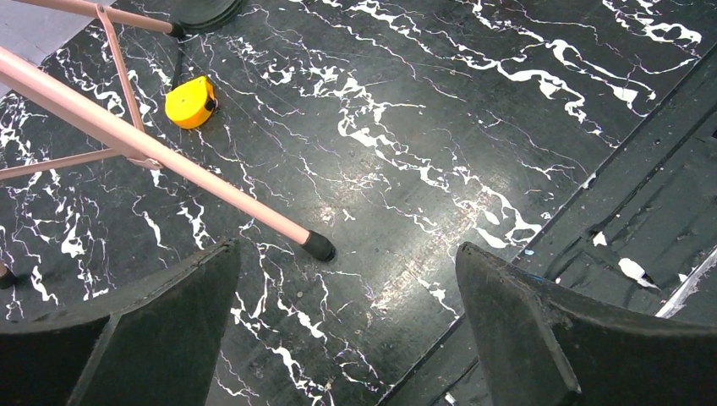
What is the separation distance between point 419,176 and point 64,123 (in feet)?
1.647

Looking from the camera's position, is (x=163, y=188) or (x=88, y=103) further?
(x=163, y=188)

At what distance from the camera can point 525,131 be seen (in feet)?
1.086

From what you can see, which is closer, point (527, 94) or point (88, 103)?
point (88, 103)

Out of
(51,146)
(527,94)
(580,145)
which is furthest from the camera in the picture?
(51,146)

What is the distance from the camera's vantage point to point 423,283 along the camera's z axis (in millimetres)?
306

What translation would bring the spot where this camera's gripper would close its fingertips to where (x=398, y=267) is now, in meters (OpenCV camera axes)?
(0.043, 0.035, 0.166)

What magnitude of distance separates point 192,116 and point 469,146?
1.016 feet

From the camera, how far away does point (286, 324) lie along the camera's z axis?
1.058 feet

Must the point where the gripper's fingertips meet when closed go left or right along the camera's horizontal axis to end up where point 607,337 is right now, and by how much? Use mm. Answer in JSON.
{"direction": "right", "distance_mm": 46}

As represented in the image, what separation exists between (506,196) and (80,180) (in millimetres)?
496

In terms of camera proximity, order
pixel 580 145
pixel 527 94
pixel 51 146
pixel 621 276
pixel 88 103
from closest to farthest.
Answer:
pixel 88 103, pixel 621 276, pixel 580 145, pixel 527 94, pixel 51 146

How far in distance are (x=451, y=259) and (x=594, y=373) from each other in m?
0.246

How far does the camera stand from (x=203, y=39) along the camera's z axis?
496 mm

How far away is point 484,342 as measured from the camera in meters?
0.119

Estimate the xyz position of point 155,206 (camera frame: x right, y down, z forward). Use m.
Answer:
(-0.220, 0.000, 0.409)

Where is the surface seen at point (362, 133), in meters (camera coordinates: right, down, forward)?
(0.011, -0.075, 0.375)

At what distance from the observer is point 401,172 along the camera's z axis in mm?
348

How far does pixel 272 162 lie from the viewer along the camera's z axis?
0.390 m

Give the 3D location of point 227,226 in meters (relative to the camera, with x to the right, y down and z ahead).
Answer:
(-0.128, 0.020, 0.375)

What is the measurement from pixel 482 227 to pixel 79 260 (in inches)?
17.03

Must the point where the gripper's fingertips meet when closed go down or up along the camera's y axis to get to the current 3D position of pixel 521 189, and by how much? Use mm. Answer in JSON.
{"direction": "up", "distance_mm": 32}

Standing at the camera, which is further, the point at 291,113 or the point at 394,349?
the point at 291,113

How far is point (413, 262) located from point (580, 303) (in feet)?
0.758

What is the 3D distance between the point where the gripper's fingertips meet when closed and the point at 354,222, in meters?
0.192

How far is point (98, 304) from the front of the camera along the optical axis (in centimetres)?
8.4

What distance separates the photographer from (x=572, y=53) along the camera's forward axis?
0.347 meters
